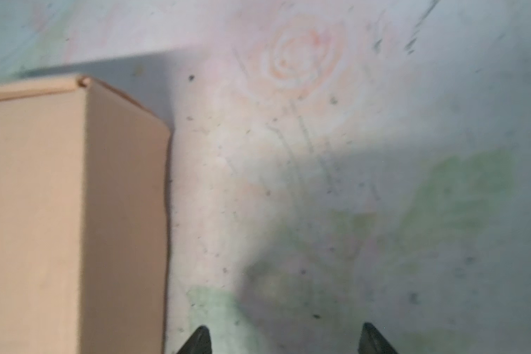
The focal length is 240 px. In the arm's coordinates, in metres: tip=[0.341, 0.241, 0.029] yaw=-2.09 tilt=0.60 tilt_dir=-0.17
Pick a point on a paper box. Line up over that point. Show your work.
Paper box: at (54, 151)
Where the gripper would land: (286, 322)
Error right in the image ≈ -0.076 m
Error up in the image ≈ 0.066 m
Image right, in the arm's axes = (cos(yaw), sin(yaw)) = (cos(-2.09), sin(-2.09)) = (-0.496, -0.868)
Image up, in the arm's axes = (-sin(yaw), cos(yaw)) = (0.868, -0.496)
Move = error right × image right + error up × image up = -0.076 × (-0.496, -0.868) + 0.066 × (0.868, -0.496) = (0.095, 0.033) m
Target = tip + move = (0.341, 0.241) + (0.095, 0.033) = (0.436, 0.274) m
Distance to move = √(0.095² + 0.033²) = 0.101 m
Lined up before the move (within 0.02 m)? 0.101 ≥ 0.02, so no
